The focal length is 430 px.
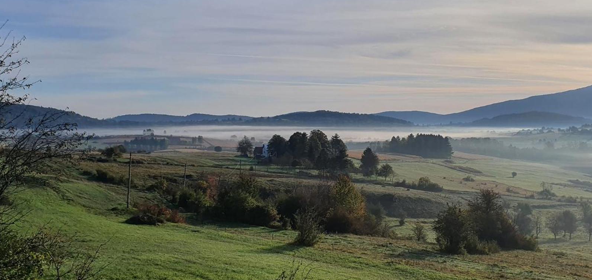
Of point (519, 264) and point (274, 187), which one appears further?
point (274, 187)

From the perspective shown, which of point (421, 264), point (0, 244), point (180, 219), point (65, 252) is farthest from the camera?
point (180, 219)

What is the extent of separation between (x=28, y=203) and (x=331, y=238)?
22.2m

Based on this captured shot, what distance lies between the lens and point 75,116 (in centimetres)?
1138

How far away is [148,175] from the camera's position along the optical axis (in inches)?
2476

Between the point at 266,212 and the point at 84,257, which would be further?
the point at 266,212

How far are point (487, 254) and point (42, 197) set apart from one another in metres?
35.6

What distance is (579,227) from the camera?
248ft

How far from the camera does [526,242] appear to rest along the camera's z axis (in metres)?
45.5

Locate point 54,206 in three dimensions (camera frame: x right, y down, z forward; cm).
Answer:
(-1644, 453, 3030)

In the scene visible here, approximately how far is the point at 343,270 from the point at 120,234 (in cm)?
1263

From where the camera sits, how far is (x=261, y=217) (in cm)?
4339

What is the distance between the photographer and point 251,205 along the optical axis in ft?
142

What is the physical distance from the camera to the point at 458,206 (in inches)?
1754

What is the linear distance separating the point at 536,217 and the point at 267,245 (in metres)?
63.7

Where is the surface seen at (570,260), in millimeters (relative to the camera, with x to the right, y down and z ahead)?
(24046, 10532, 37294)

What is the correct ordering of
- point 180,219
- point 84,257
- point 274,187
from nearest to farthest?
point 84,257 < point 180,219 < point 274,187

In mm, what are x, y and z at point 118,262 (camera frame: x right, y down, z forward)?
(-6601, 4578, 16533)

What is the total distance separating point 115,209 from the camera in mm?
37978

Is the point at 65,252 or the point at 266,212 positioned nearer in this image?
the point at 65,252

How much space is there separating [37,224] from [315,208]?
854 inches

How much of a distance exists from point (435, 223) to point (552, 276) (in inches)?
548

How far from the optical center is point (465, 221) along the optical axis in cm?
3604
